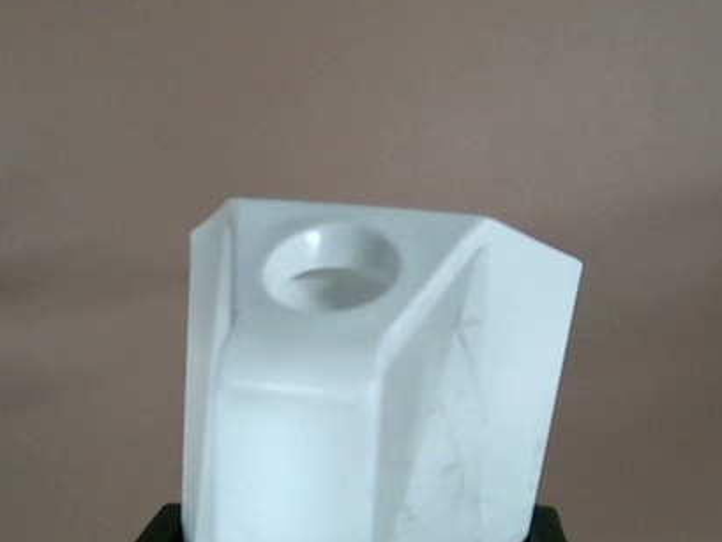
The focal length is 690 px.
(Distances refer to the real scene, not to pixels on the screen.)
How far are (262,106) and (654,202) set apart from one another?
35.4 cm

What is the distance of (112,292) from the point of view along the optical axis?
19.94 inches

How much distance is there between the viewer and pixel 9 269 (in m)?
0.491

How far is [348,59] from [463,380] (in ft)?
1.520

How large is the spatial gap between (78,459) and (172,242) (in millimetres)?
172

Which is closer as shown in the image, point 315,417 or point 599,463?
point 315,417

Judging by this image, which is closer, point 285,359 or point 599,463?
point 285,359

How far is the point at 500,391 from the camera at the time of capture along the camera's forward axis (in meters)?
0.125

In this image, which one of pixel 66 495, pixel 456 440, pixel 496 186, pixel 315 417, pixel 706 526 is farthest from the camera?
pixel 706 526

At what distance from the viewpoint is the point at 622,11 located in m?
0.596

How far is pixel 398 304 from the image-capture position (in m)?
0.106

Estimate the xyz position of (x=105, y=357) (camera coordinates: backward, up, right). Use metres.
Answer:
(-0.506, -0.063, -0.186)

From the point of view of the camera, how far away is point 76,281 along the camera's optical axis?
501 millimetres

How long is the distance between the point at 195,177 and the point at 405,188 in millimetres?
163

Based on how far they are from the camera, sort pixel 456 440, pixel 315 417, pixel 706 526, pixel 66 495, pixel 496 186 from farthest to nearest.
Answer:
pixel 706 526 → pixel 496 186 → pixel 66 495 → pixel 456 440 → pixel 315 417

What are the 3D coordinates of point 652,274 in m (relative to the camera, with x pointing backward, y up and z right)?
(-0.609, -0.003, 0.266)

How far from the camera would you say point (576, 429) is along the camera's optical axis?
0.594 m

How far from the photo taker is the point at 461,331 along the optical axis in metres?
0.118

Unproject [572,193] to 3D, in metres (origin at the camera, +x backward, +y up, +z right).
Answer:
(-0.589, 0.067, 0.185)

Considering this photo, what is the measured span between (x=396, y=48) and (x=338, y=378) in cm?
49.6

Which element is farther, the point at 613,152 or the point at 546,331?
the point at 613,152

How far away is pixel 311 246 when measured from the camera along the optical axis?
0.119m

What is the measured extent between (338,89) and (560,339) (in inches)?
17.42
